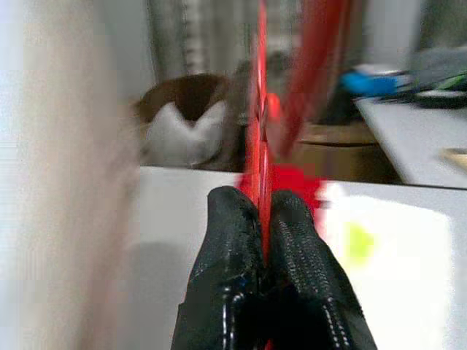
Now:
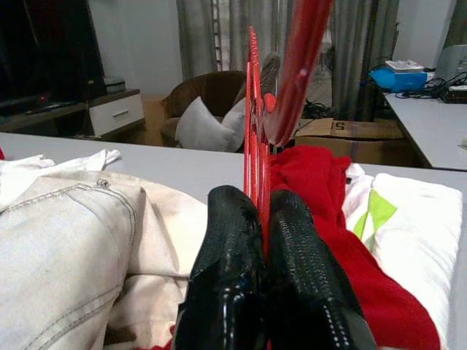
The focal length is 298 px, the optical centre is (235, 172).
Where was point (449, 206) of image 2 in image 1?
[434, 228]
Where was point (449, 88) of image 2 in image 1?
[421, 93]
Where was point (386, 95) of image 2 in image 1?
[360, 99]
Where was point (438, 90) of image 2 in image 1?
[410, 95]
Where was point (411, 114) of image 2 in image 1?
[386, 121]
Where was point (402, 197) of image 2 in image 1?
[386, 219]
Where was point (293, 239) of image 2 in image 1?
on the gripper
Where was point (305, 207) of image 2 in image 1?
on the gripper
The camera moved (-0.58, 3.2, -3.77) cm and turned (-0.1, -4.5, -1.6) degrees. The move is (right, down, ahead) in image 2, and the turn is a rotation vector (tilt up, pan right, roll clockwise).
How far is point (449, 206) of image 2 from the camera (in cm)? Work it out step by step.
In image 1: (434, 228)
Lens distortion: small
Corrected for the turn = (434, 228) rotated by (0.1, 4.5, 1.6) degrees = (468, 237)
Shift in y = 237 - 206 = 31 px
Pixels from centre = 237 - 172 = 65 px
Depth = (focal length × move down - pixels from centre × move ahead) / shift = (298 × 3.2 - 65 × (-3.77)) / 31 = (953.6 - (-245.05)) / 31 = 1198.65 / 31 = 38.7 cm
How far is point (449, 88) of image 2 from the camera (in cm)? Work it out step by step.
In image 1: (421, 93)
Lens distortion: small
Corrected for the turn = (421, 93) rotated by (0.1, 4.5, 1.6) degrees = (458, 94)
Shift in x = 458 - 449 = 9 px, too small to triangulate
Depth by eye ≈ 96.5 cm
